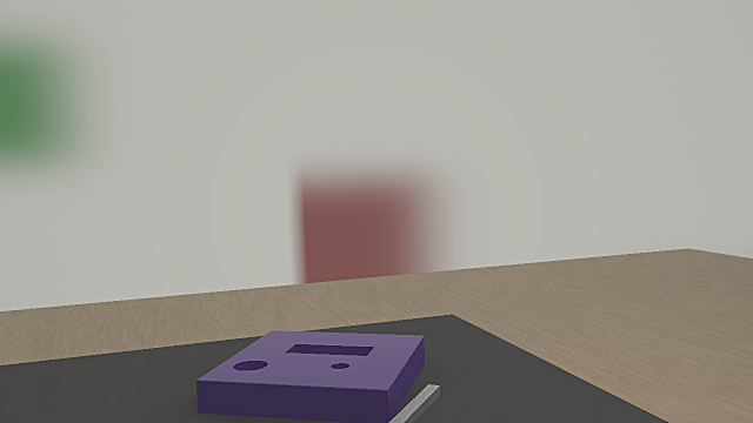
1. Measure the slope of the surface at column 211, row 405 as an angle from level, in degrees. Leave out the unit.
90
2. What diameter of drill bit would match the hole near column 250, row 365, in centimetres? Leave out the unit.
3
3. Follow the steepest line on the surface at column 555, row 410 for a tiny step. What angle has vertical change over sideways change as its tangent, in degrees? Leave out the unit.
0
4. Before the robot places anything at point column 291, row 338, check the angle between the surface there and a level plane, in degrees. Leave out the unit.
1
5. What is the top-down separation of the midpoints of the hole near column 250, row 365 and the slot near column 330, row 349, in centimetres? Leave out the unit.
7
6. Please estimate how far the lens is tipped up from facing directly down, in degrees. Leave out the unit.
85
